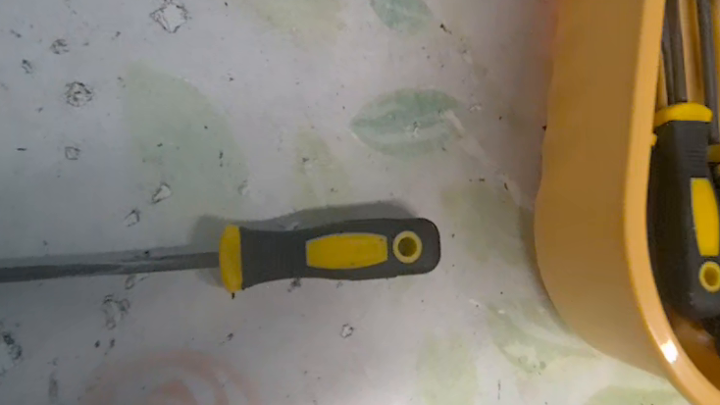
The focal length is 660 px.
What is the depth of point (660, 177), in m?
0.21
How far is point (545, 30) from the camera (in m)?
0.21
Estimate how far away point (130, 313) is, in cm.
17.1
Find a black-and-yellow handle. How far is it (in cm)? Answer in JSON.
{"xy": [368, 247], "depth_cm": 17.6}
